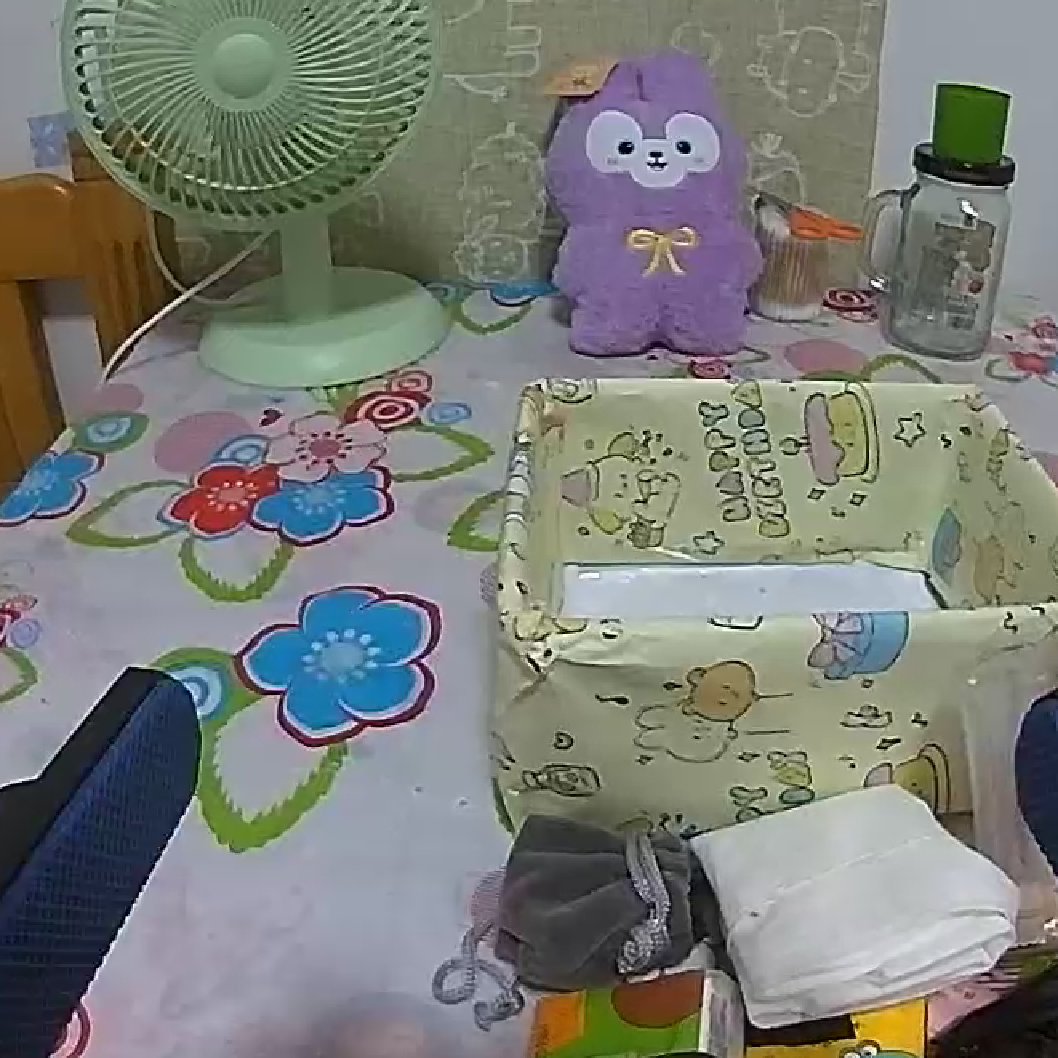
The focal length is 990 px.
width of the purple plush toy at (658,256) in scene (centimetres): 12.4
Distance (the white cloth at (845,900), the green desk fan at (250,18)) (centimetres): 47.1
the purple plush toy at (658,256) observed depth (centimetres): 63.2
